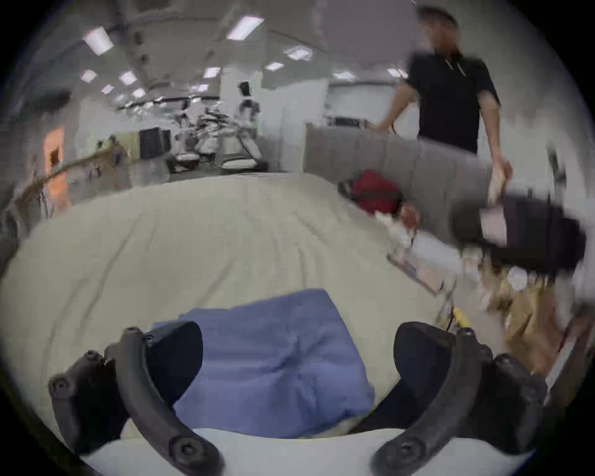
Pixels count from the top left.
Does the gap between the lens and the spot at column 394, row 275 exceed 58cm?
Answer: no
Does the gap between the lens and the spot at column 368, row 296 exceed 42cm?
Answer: no
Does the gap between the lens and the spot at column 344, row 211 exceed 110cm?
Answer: no
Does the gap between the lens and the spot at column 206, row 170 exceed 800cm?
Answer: no
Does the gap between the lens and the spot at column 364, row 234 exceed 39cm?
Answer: yes
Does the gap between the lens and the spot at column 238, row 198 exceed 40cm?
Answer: yes
